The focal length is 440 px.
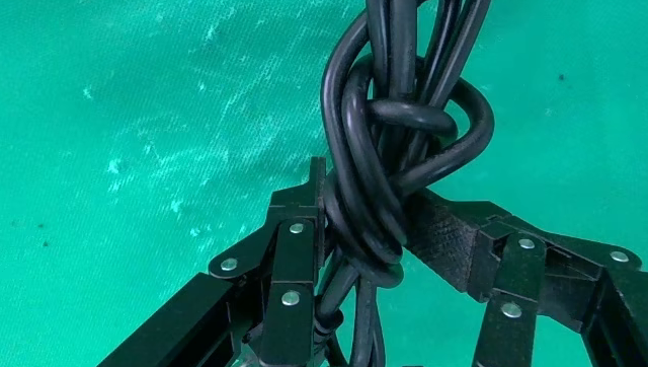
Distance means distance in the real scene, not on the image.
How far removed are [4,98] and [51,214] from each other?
0.161 ft

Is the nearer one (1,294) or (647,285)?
(647,285)

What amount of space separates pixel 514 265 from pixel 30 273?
0.196 m

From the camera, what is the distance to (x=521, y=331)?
0.086 meters

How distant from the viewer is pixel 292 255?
0.109 metres

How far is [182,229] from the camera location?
189 mm

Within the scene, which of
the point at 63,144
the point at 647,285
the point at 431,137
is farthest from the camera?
the point at 63,144

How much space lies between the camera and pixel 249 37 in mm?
161

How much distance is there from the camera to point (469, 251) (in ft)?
0.421

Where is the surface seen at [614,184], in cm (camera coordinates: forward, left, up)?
(18.3, -12.2, 0.0)

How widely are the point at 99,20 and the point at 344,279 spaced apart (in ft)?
0.415

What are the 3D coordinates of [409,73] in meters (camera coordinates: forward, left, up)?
(0.125, -0.025, 0.032)

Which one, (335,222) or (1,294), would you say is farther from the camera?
(1,294)

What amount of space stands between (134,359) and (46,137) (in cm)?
12.6

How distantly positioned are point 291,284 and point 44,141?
5.22 inches

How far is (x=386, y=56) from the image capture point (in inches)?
4.93

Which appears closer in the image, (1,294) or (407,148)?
(407,148)

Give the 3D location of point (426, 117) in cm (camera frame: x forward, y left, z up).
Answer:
(12.7, -3.0, 1.9)

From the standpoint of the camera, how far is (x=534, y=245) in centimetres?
11.4

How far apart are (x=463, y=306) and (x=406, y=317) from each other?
2.7 cm

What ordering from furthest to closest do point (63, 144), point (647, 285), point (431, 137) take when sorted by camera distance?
point (63, 144)
point (431, 137)
point (647, 285)

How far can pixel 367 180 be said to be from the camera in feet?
0.425

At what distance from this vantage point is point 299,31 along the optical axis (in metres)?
0.161
